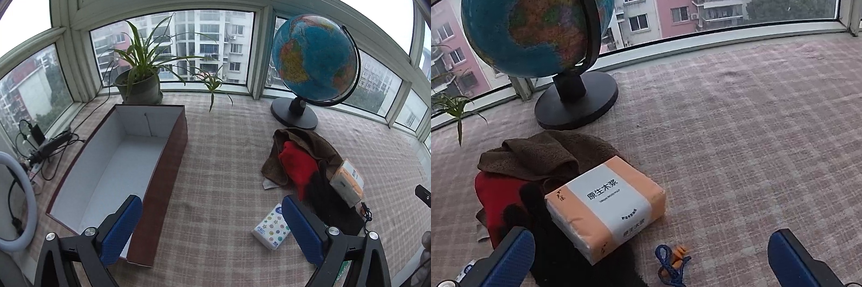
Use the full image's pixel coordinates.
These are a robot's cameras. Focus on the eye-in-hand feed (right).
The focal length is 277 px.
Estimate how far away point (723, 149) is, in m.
0.38
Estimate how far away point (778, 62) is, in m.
0.51
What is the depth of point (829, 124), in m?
0.37
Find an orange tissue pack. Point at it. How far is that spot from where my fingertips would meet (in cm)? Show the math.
Where the fingertips would meet: at (652, 225), depth: about 12.9 cm
Orange tissue pack: at (605, 208), depth: about 27.1 cm
Forward = object depth - fingertip depth = 27.1 - 12.9 = 14.2 cm
Right of the fingertips: about -4.6 cm
Down from the fingertips: about 2.3 cm
Straight-line distance = sqrt(forward^2 + right^2 + down^2) = sqrt(14.2^2 + (-4.6)^2 + 2.3^2) = 15.1 cm
